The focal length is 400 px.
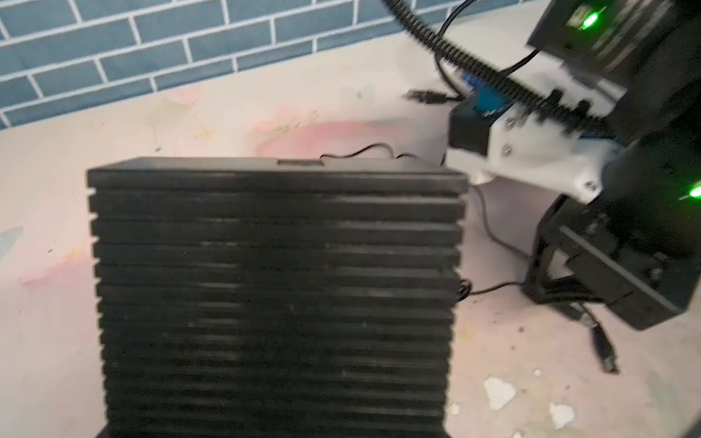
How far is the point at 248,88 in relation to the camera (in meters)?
0.51

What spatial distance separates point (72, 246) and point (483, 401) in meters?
0.37

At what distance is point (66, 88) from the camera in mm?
486

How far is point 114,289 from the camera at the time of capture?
6.2 cm

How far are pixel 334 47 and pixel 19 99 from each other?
470 millimetres

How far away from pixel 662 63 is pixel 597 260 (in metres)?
0.09

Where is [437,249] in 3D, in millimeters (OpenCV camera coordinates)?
(13, 5, 69)

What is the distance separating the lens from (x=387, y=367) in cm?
7.2

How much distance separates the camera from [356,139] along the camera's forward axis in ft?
1.47

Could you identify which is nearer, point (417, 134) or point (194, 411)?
point (194, 411)

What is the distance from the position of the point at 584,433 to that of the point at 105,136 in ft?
1.72

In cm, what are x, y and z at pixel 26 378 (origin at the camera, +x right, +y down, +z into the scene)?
(-25.1, 11.6, 26.5)

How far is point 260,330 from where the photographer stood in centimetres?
6.7

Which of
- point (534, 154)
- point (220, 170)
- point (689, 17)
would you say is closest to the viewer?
point (220, 170)

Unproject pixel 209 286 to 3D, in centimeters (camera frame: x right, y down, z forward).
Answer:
(-2.4, 1.1, 6.5)

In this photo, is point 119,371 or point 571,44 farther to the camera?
point 571,44

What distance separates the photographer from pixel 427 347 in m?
0.07

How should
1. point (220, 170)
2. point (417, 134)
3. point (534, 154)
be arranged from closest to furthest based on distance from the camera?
point (220, 170)
point (534, 154)
point (417, 134)

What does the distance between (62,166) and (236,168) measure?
18.78 inches

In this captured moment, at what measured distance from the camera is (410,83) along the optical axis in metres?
0.52

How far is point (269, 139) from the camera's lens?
1.461ft

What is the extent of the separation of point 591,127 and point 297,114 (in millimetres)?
306

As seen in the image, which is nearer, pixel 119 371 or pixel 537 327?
pixel 119 371
